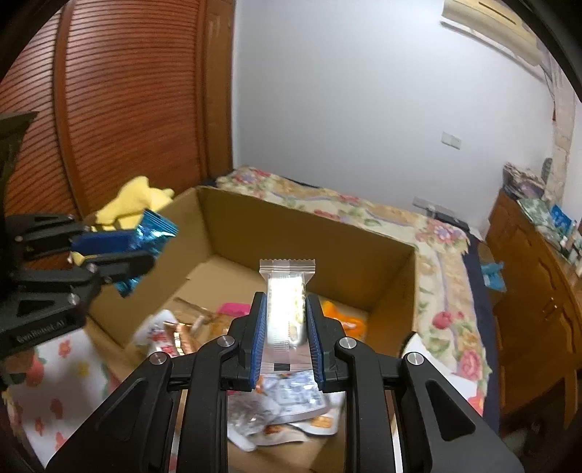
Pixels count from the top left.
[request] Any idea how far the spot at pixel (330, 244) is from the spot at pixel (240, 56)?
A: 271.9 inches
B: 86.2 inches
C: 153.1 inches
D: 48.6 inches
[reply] B
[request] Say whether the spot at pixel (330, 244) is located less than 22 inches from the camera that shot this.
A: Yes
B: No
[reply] A
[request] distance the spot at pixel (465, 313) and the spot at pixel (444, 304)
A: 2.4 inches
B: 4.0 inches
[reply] B
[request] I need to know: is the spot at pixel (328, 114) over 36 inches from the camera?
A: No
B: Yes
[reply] B
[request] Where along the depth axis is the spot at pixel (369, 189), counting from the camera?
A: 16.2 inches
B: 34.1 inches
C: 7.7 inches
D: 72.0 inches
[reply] D
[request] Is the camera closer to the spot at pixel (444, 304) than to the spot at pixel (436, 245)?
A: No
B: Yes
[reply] B
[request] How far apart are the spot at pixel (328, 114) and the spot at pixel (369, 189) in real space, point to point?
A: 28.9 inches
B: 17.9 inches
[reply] A
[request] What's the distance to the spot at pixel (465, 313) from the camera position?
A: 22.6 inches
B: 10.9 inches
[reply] A
